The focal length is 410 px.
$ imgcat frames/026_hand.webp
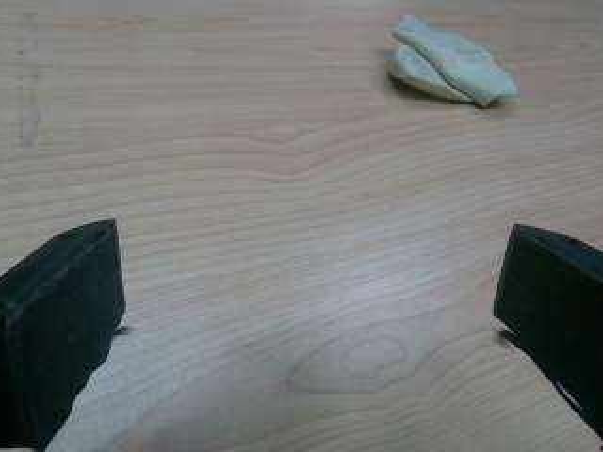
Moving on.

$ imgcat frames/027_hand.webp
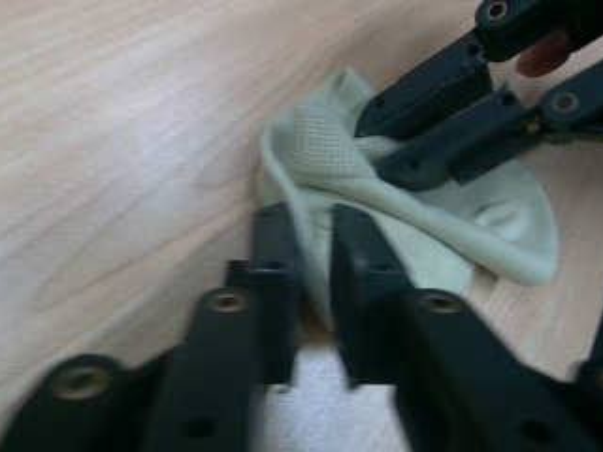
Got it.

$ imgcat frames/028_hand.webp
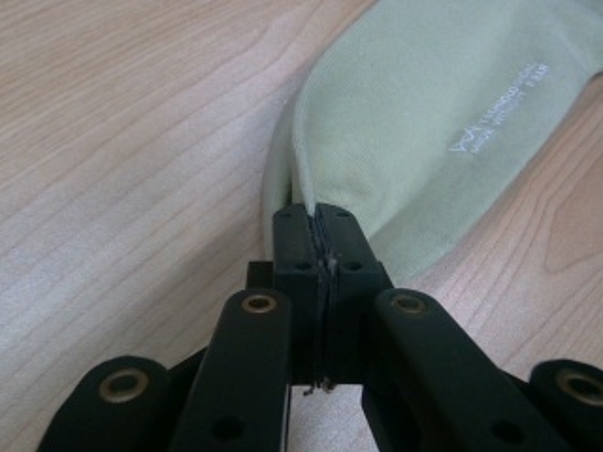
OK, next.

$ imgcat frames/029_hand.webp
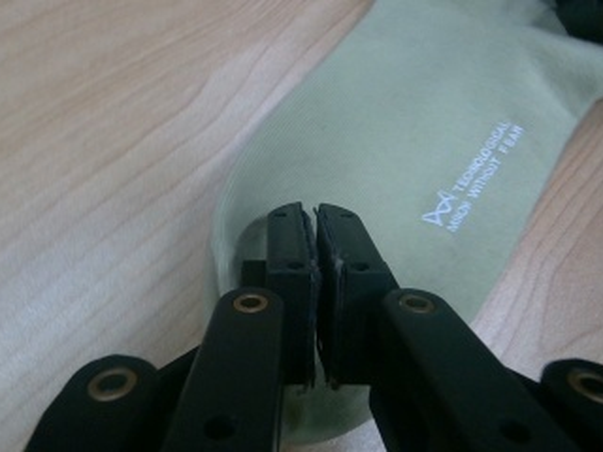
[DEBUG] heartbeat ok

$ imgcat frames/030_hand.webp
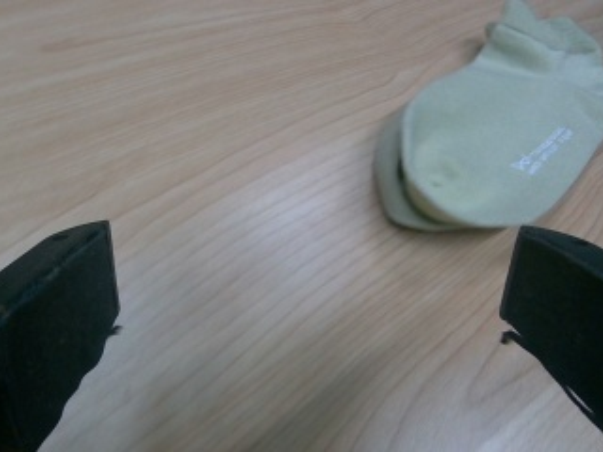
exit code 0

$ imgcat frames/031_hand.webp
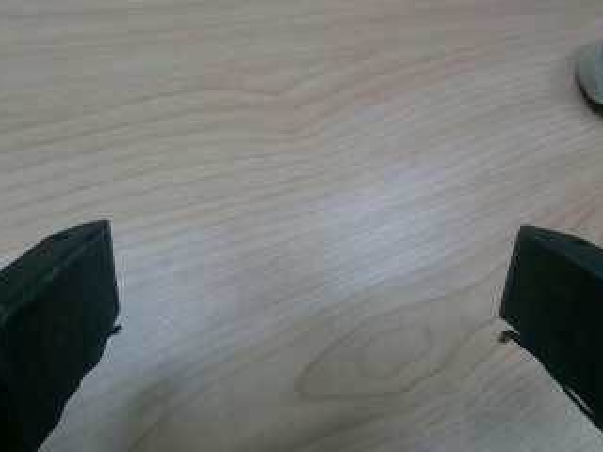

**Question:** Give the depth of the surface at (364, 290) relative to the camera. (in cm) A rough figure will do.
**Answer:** 13 cm

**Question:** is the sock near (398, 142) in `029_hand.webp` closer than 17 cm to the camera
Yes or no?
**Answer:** yes

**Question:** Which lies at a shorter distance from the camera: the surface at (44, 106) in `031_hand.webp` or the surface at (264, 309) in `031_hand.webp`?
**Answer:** the surface at (264, 309) in `031_hand.webp`

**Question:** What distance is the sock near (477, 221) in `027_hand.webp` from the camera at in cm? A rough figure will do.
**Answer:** 13 cm

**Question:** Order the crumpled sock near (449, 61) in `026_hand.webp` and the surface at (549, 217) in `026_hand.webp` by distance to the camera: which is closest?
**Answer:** the surface at (549, 217) in `026_hand.webp`

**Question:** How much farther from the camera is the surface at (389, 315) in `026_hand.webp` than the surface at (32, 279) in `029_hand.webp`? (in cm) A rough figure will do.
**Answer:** 5 cm

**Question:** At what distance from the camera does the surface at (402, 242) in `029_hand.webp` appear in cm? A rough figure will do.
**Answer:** 11 cm

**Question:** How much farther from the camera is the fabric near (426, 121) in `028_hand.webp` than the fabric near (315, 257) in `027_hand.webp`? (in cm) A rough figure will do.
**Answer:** 4 cm

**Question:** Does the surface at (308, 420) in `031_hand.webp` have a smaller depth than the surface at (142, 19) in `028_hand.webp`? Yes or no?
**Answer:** yes

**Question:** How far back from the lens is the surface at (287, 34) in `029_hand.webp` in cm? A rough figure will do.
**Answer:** 15 cm

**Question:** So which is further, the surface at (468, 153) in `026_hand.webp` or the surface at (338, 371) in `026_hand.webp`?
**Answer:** the surface at (468, 153) in `026_hand.webp`

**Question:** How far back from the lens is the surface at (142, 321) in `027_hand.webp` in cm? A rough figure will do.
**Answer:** 9 cm

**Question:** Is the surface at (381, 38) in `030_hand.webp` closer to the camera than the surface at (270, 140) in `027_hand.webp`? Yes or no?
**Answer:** no

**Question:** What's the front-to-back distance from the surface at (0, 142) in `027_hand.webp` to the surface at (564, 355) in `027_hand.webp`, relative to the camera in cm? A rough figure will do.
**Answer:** 4 cm

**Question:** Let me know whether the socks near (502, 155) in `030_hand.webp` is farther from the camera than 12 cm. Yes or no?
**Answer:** yes

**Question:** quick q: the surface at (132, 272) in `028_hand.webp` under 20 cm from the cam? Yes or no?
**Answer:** yes

